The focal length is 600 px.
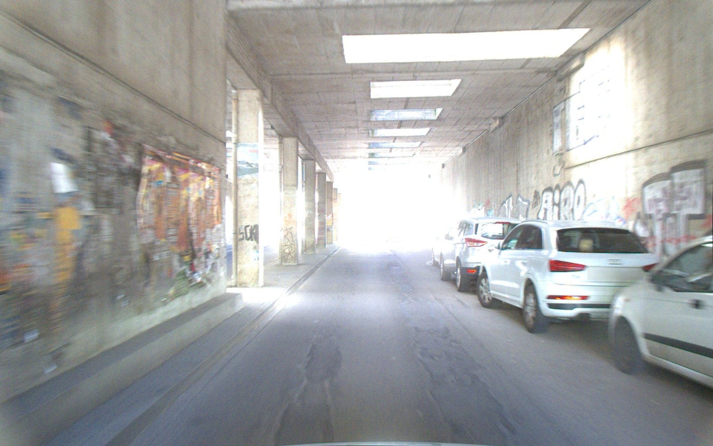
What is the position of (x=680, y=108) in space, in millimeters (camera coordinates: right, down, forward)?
(4947, -1643, 9313)

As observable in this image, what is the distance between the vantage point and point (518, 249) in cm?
968

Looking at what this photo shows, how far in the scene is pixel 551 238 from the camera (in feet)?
28.4

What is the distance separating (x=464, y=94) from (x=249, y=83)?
22.6ft

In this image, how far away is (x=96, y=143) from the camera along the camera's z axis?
16.4 feet

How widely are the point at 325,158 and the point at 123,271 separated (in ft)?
89.2

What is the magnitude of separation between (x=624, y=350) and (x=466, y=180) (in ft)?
74.4

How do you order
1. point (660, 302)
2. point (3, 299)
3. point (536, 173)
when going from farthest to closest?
point (536, 173) > point (660, 302) > point (3, 299)

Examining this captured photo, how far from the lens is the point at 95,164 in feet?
16.2

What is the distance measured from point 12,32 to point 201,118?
4488 mm

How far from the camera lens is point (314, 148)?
2672cm

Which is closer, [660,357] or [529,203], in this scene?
[660,357]

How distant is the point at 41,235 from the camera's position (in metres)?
4.15

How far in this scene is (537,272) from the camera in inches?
334

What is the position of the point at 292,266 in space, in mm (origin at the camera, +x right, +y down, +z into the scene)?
(-2319, 1479, 19848)

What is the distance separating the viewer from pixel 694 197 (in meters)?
8.91

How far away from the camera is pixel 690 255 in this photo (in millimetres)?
5585

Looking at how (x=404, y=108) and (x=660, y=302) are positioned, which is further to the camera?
(x=404, y=108)

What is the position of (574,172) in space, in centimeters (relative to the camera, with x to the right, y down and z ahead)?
(492, -103, 1393)

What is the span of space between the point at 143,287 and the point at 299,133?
1484 cm

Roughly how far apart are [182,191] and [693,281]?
568 cm

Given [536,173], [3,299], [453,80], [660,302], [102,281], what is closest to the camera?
[3,299]

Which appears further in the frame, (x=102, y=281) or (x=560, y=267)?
(x=560, y=267)
